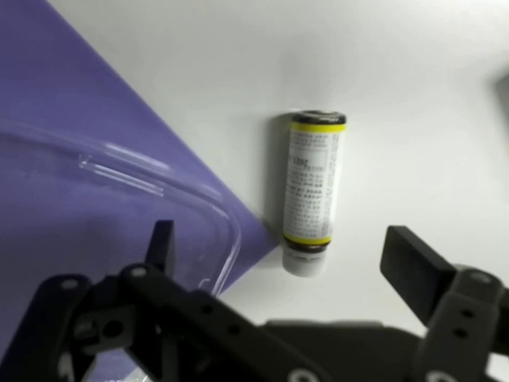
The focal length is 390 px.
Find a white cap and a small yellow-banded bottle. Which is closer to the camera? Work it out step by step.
White cap: pixel (303, 264), depth: about 18.7 cm
Small yellow-banded bottle: pixel (317, 126), depth: about 16.5 cm
Compare the depths: 16.5 < 18.7
Answer: small yellow-banded bottle
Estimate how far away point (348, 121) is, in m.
0.187
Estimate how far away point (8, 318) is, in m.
0.209
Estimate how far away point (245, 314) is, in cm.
21.7
